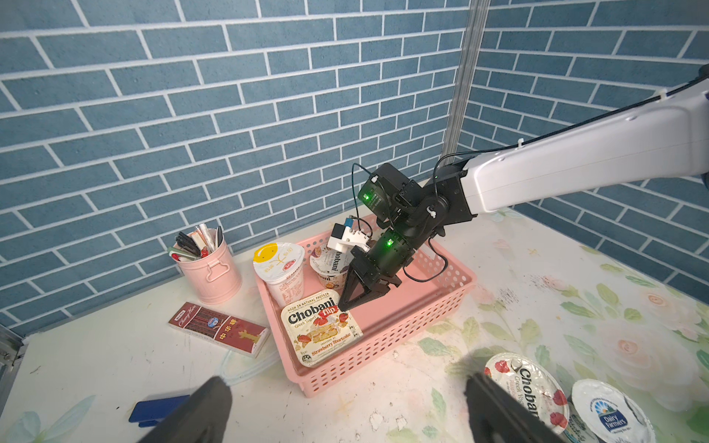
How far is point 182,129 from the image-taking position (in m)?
0.470

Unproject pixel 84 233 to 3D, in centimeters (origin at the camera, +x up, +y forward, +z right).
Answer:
(-2.1, 45.5, -51.5)

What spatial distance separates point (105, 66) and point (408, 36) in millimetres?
599

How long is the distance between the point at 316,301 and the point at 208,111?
0.395 meters

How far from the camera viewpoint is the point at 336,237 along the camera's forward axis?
0.425 m

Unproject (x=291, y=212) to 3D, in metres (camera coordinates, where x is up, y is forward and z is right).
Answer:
(0.021, 0.678, -0.173)

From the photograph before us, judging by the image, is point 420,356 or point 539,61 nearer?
point 420,356

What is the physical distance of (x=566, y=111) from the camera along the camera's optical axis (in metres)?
0.609

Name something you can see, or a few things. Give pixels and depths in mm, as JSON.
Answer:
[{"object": "pink basket", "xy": [442, 302], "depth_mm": 408}, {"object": "round Chobani cup", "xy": [328, 265], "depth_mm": 487}]

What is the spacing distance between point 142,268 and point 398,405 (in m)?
0.594

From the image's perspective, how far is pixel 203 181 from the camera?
528 mm

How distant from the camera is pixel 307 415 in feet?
1.118

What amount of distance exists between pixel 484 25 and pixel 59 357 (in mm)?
1156

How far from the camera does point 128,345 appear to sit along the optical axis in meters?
0.429

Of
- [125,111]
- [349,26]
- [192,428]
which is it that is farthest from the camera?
[349,26]

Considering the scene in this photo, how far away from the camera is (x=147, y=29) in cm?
39.1

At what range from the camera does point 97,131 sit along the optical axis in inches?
16.07

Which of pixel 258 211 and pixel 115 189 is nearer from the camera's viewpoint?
pixel 115 189
